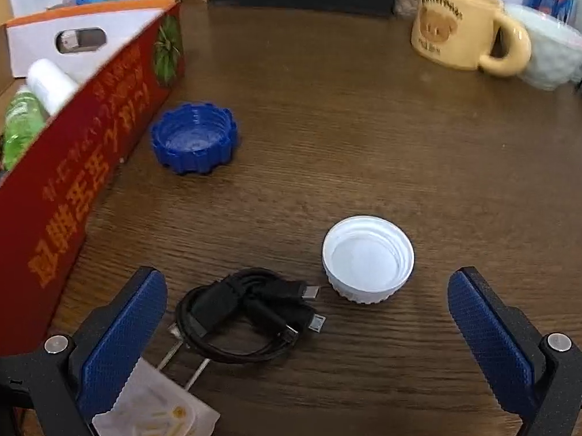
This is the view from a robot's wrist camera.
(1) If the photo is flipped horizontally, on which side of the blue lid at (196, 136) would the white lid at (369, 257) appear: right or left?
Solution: Left
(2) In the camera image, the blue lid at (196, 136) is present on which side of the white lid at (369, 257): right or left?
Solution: Left
